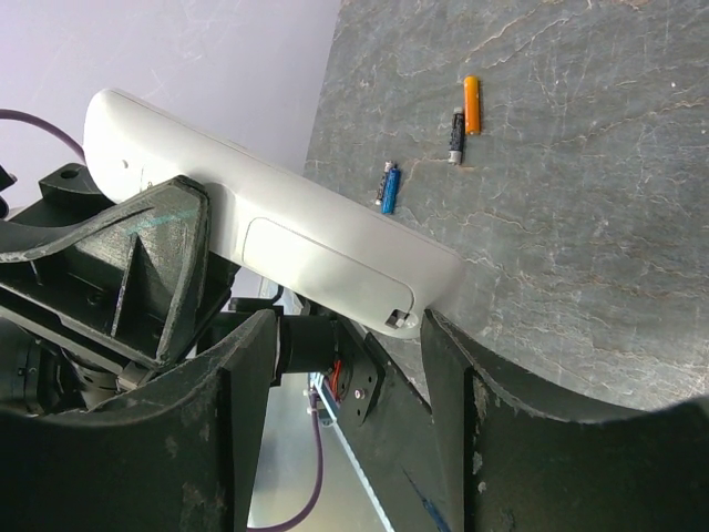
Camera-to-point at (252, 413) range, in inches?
4.4 inches.
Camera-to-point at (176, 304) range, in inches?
6.2 inches.
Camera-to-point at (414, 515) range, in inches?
13.7 inches.
